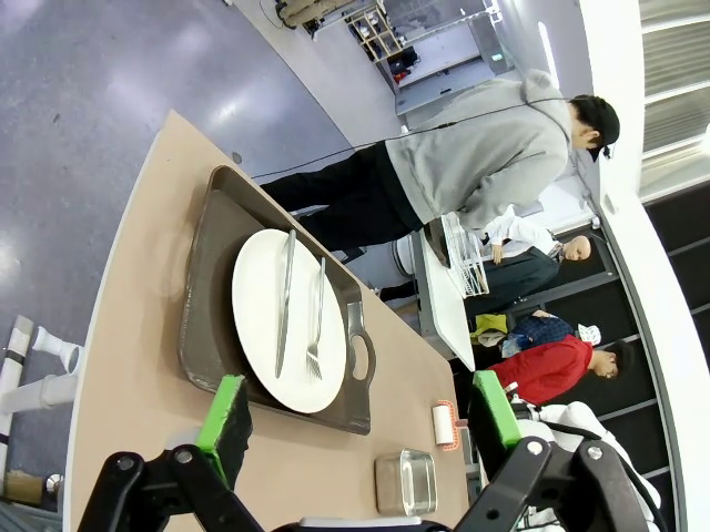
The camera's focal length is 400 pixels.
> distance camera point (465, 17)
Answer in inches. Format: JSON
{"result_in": 160.3}
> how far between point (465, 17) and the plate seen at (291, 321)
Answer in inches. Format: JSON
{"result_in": 194.8}
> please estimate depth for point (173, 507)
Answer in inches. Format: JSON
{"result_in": 3.5}
